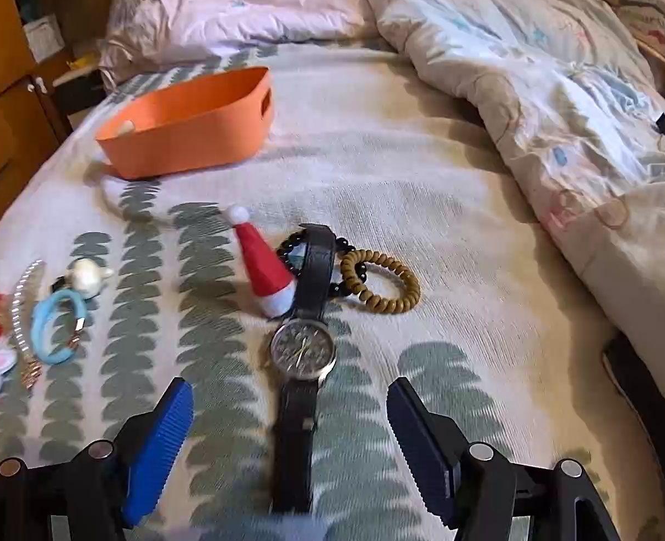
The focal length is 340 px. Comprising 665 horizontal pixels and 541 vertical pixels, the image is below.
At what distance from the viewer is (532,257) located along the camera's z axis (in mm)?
245

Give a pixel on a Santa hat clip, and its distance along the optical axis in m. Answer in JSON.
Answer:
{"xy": [267, 268], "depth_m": 0.192}

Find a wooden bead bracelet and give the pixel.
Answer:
(382,282)

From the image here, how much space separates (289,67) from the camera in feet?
1.811

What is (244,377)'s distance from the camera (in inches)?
6.98

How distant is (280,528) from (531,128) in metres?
0.389

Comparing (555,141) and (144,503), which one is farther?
(555,141)

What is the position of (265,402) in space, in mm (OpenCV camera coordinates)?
(-34, 69, 166)

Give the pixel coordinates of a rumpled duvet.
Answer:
(569,124)

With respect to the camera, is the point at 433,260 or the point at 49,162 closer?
the point at 433,260

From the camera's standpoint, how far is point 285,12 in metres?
0.623

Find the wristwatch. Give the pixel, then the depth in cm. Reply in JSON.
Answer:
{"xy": [303, 353], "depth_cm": 18.2}

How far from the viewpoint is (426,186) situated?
0.283 metres

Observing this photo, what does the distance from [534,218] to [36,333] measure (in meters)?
0.444

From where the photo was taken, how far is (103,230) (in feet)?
0.939

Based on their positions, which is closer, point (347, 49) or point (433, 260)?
point (433, 260)

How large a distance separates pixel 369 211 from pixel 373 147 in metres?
0.104

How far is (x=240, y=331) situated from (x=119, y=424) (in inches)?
3.90

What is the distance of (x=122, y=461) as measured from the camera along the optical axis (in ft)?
0.201

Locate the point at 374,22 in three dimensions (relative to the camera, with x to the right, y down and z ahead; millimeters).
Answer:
(124, -607, 672)

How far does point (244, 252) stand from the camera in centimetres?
19.0
